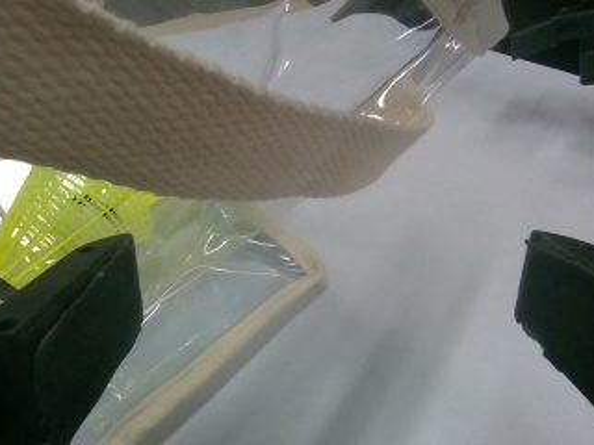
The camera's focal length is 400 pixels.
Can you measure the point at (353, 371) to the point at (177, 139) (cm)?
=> 14.3 cm.
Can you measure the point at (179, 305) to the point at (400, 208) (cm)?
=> 15.3 cm.
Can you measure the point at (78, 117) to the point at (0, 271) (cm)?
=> 13.7 cm.
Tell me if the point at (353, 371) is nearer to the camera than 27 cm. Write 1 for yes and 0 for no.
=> 1
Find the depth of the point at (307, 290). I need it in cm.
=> 19.2 cm.
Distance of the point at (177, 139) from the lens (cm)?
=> 5.7 cm.
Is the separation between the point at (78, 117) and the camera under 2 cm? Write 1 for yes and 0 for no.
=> 0
